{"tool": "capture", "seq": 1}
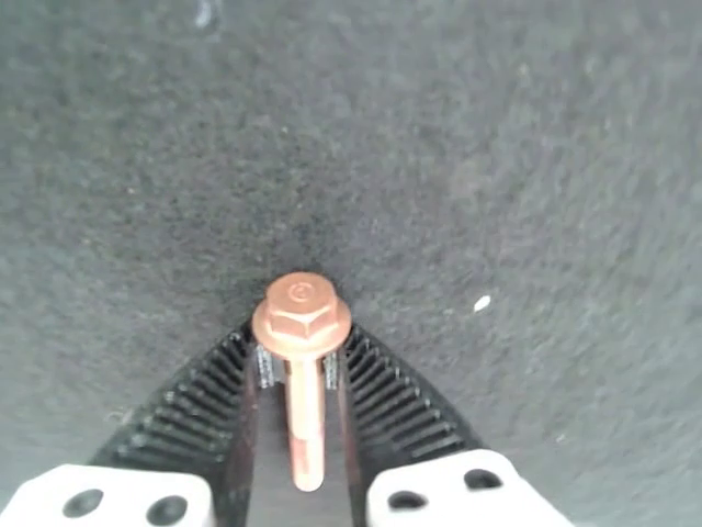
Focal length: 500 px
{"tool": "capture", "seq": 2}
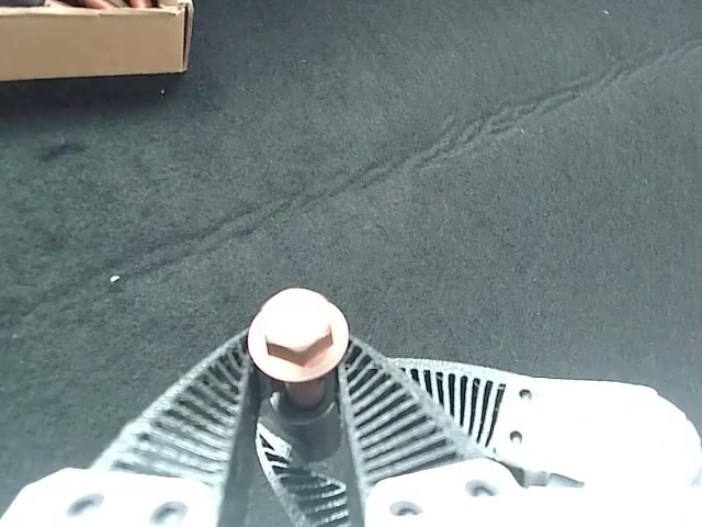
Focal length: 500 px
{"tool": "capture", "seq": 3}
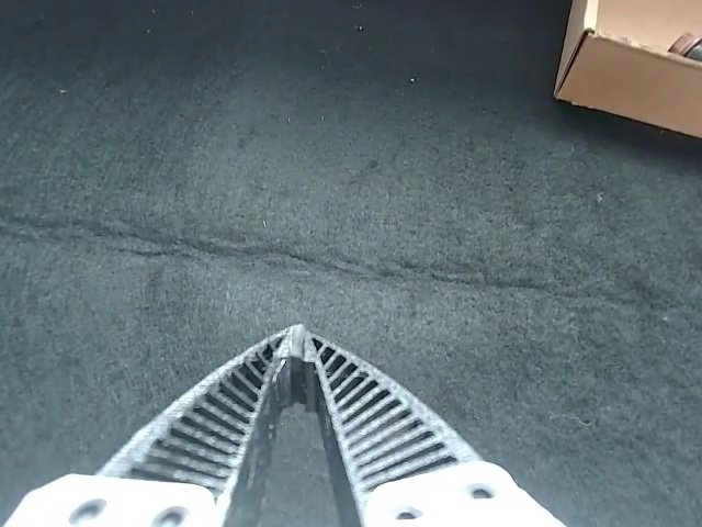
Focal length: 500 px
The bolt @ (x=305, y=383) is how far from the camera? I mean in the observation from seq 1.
Approximately 0.116 m.
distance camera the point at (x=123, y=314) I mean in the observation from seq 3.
Approximately 0.201 m.
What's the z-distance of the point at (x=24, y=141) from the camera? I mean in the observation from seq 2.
Approximately 0.212 m.
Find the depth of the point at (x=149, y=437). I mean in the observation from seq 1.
Approximately 0.087 m.
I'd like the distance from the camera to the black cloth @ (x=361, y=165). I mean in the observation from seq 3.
Approximately 0.249 m.
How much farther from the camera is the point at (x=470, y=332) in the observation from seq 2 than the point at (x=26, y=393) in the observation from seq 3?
0.068 m.
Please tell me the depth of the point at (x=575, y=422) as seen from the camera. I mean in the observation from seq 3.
Approximately 0.185 m.
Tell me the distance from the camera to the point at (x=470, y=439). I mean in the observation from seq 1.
Approximately 0.088 m.
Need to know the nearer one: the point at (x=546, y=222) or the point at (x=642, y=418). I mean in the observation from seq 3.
The point at (x=642, y=418).
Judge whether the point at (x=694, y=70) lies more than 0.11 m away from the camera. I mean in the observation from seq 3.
Yes.
